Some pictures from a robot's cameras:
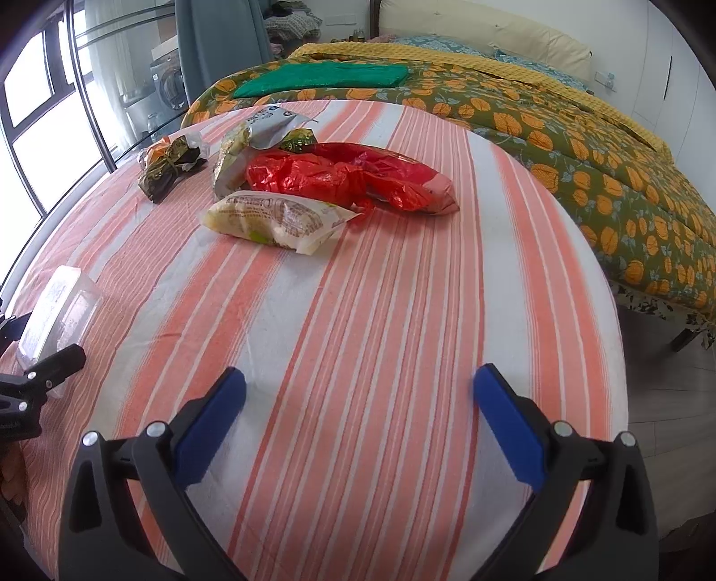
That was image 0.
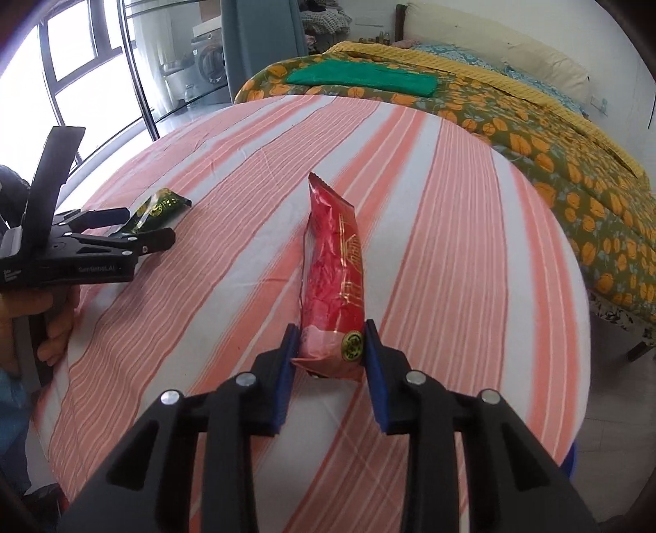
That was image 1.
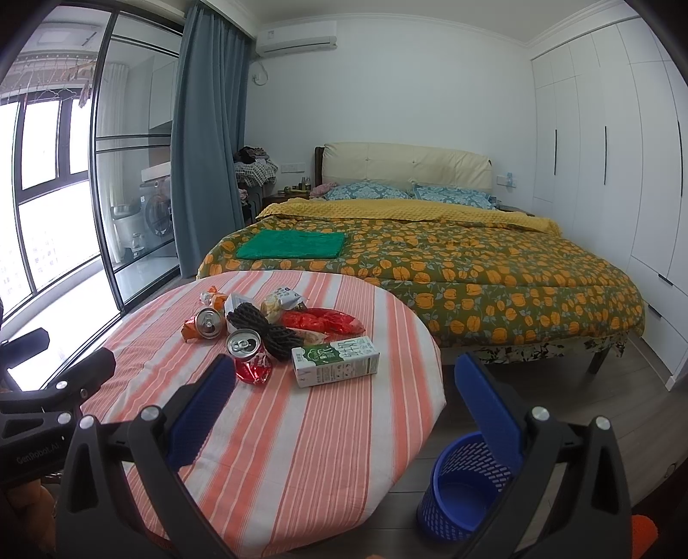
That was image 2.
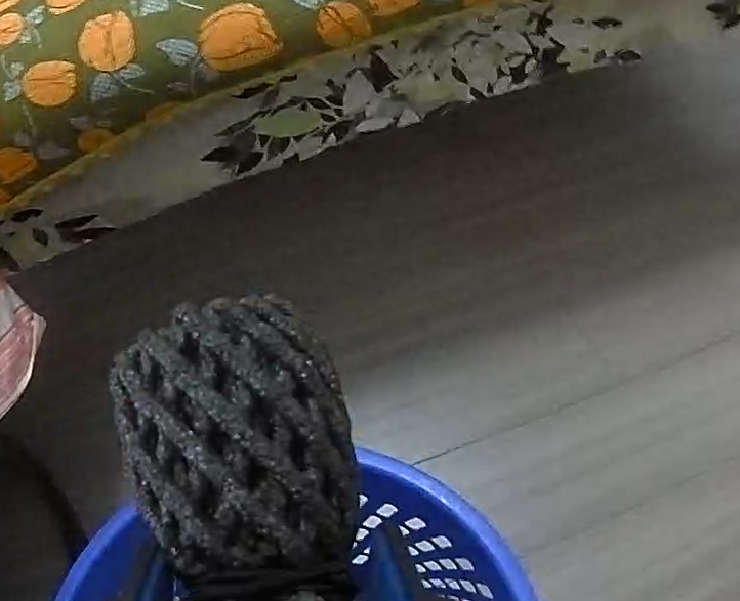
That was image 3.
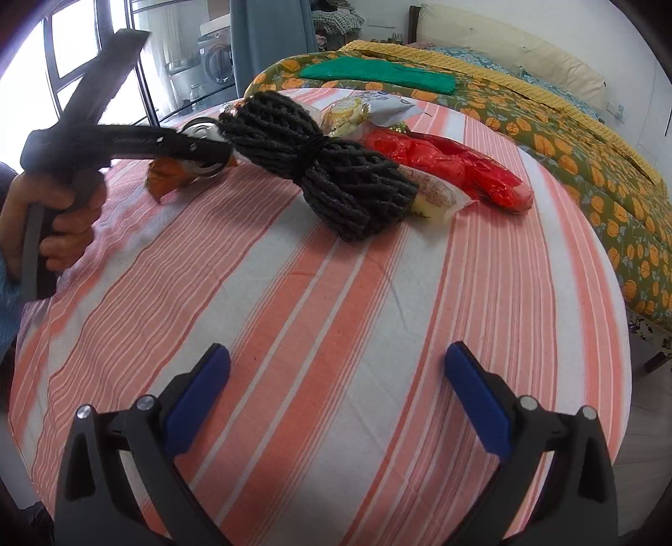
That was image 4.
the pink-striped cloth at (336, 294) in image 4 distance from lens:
13 cm
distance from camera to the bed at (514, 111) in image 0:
33 cm
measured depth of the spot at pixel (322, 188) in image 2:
235 cm
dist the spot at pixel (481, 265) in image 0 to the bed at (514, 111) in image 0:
40 cm
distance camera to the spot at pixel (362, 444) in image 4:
9 cm
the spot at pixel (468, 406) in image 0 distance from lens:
10 cm
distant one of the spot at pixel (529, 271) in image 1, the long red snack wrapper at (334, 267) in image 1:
the spot at pixel (529, 271) in image 1
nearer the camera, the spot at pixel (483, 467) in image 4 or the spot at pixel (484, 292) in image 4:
the spot at pixel (483, 467) in image 4
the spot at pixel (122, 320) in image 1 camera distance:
14 cm
